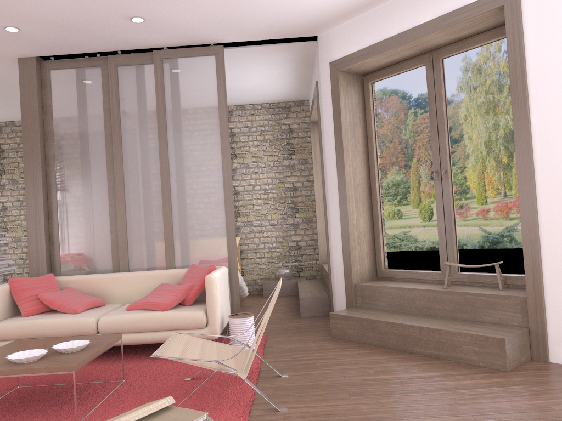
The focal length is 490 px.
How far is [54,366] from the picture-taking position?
299 cm

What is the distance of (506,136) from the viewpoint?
421cm

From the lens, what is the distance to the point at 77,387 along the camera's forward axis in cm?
374

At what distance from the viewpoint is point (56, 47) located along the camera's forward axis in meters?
5.30

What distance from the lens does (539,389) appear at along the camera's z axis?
10.2ft

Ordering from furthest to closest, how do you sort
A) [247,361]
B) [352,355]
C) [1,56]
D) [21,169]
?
[21,169]
[1,56]
[352,355]
[247,361]

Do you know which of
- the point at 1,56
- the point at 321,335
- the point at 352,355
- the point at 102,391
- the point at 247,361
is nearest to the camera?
the point at 247,361

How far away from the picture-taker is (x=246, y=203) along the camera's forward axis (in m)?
8.28

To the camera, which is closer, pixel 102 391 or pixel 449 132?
pixel 102 391

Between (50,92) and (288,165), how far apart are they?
12.8ft

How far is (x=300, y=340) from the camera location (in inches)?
189

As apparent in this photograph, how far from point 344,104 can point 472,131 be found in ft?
4.52

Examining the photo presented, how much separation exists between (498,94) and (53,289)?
4698 millimetres

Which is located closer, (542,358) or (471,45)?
(542,358)

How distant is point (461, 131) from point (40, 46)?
444 centimetres

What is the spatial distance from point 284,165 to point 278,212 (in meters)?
0.81

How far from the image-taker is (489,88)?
432 cm

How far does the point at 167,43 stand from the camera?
5.39m

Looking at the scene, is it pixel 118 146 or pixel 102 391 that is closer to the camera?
pixel 102 391

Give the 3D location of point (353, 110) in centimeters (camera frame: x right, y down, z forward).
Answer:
(79, -109, 531)

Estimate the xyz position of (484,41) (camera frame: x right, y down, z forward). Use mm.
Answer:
(1808, -1497, 4317)

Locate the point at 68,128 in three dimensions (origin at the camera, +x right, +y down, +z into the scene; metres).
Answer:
(-2.44, -0.95, 5.61)

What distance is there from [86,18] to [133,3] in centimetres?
58
